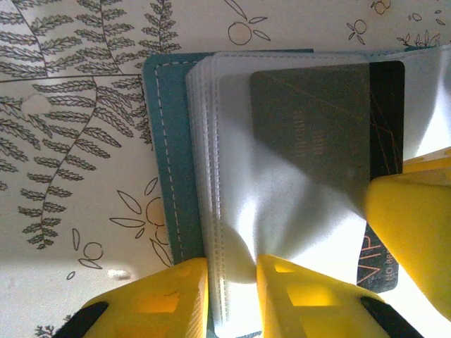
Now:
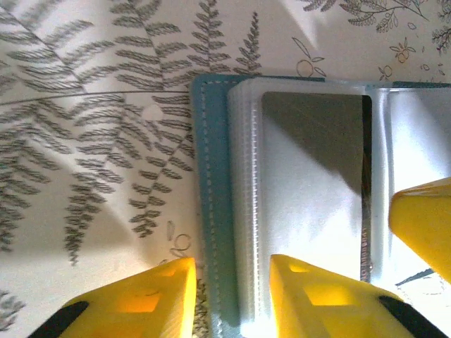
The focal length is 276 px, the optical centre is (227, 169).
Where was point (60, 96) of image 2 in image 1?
out of view
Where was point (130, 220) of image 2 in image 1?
[24, 231]
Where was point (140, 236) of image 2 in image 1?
[38, 247]
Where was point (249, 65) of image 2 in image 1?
[160, 36]
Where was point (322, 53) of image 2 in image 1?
[266, 12]
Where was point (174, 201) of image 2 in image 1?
[76, 205]
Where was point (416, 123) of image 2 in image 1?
hidden
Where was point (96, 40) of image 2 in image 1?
out of view
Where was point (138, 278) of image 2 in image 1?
on the gripper
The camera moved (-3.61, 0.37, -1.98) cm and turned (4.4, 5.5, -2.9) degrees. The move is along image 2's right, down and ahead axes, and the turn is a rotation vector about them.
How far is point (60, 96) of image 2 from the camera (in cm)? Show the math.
In image 1: out of view, so can't triangulate
Depth by eye ≈ 8.3 cm
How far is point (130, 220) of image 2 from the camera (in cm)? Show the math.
In image 1: (24, 231)
Lens distortion: small
Without the rotation = (24, 231) rotated by (-4.4, -5.5, 2.9) degrees = (-29, 248)
Parallax in x = -29 − 130 = -159 px
Pixels from centre = -29 − 227 = -256 px
Depth = (focal length × move right − pixels from centre × move ahead) / parallax = (276 × (-3.61) − (-256) × (-1.98)) / (-159) = (-996.36 − 506.88) / (-159) = -1503.24 / (-159) = 9.5 cm
